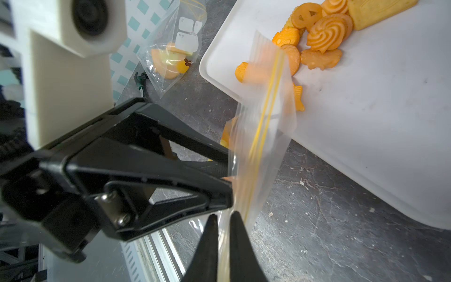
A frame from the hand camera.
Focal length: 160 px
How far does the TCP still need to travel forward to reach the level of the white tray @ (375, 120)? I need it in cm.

10 cm

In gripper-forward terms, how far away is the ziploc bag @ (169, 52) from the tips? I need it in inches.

11 in

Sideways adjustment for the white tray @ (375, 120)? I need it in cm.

16 cm right

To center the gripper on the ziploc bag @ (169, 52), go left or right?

left

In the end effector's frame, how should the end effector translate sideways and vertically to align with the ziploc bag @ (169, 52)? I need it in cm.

10 cm left, 9 cm up

